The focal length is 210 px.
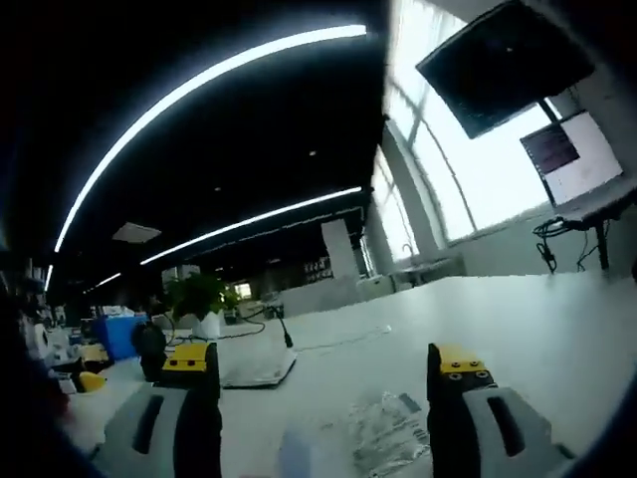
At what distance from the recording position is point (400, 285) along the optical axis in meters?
2.576

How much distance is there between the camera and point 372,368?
0.280m

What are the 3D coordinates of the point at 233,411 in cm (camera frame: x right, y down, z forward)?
(-13.1, 22.2, 19.5)

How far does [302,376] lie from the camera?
305 mm

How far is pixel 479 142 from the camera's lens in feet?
3.410

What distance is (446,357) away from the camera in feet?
0.266

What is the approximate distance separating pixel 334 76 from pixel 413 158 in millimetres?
1317

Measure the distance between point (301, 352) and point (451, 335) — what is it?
0.333m

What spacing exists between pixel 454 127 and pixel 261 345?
1.800 metres

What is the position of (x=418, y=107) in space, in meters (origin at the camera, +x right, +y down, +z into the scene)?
(0.833, -1.329, 1.571)

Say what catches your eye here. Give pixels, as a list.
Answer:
- sheet goods [383,426]
- white tabletop [518,309]

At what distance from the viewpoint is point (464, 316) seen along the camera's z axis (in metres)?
0.364

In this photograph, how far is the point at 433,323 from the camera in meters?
0.402

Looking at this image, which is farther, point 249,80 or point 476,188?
point 249,80

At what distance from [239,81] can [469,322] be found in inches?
94.78

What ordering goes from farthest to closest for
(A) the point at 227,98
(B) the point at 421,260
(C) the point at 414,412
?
(B) the point at 421,260
(A) the point at 227,98
(C) the point at 414,412

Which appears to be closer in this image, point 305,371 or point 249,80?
point 305,371

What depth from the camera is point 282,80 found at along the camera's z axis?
164.2cm
